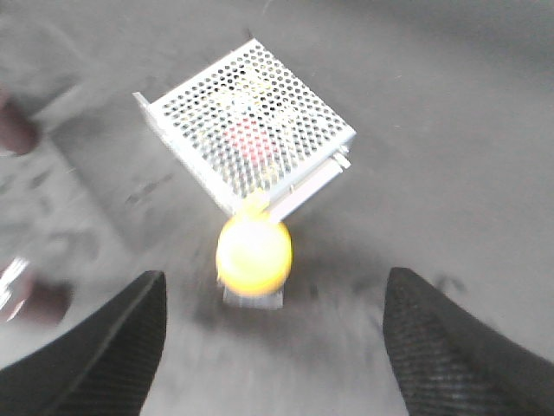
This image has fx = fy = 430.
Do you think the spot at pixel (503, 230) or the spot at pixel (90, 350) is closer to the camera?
The spot at pixel (90, 350)

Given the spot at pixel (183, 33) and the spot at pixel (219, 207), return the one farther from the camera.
The spot at pixel (183, 33)

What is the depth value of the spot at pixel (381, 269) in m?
About 0.304 m

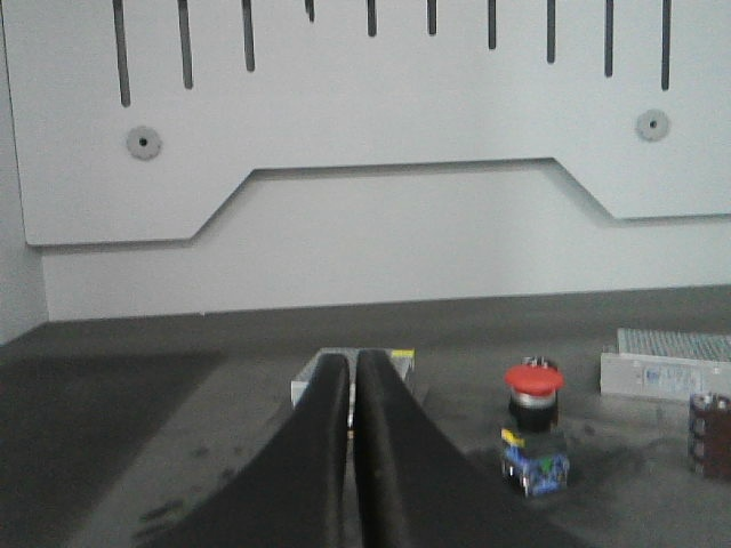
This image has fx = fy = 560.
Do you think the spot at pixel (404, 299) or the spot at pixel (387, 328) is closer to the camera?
The spot at pixel (387, 328)

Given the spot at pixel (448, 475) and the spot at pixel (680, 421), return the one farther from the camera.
The spot at pixel (680, 421)

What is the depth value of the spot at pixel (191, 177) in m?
About 0.917 m

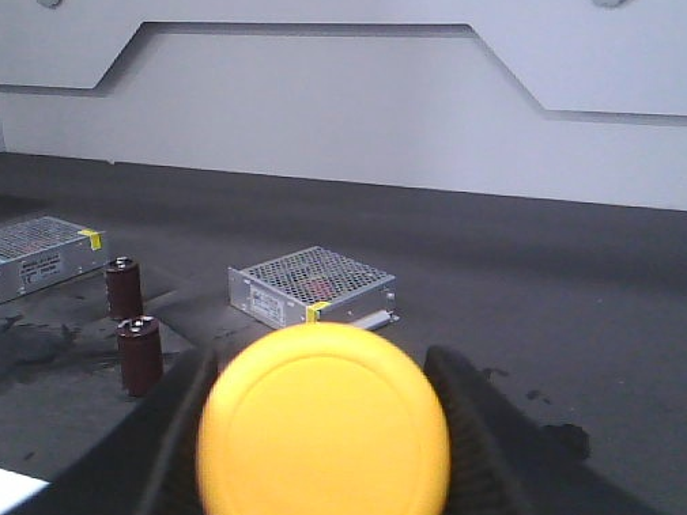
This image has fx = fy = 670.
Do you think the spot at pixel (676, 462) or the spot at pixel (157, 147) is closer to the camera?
The spot at pixel (676, 462)

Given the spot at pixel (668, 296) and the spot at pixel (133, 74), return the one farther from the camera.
The spot at pixel (133, 74)

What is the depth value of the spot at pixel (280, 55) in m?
About 1.019 m

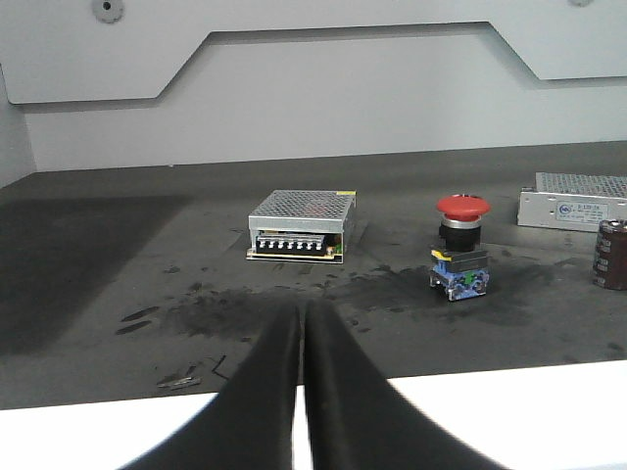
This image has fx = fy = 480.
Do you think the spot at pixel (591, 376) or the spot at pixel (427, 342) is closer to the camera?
The spot at pixel (591, 376)

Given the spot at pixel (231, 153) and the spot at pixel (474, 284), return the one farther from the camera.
The spot at pixel (231, 153)

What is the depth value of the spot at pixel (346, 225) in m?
About 0.481 m

